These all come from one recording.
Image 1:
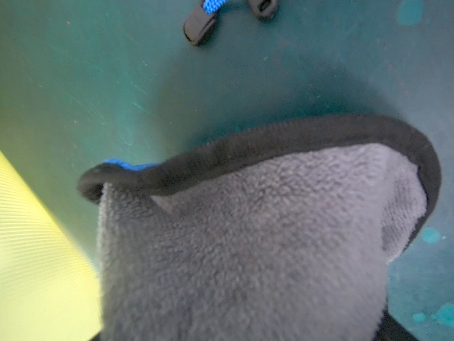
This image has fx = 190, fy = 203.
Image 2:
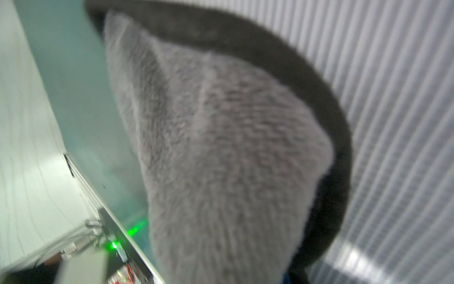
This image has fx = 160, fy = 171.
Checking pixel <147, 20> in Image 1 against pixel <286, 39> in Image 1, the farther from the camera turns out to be pixel <147, 20> in Image 1.
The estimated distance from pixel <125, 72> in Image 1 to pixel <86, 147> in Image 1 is 78 millimeters.
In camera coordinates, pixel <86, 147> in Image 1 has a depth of 176 millimeters.
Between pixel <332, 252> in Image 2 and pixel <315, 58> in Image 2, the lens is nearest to pixel <315, 58> in Image 2.
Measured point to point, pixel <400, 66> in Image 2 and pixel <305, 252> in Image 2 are 84 millimeters apart.
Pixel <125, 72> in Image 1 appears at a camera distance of 137 millimeters.
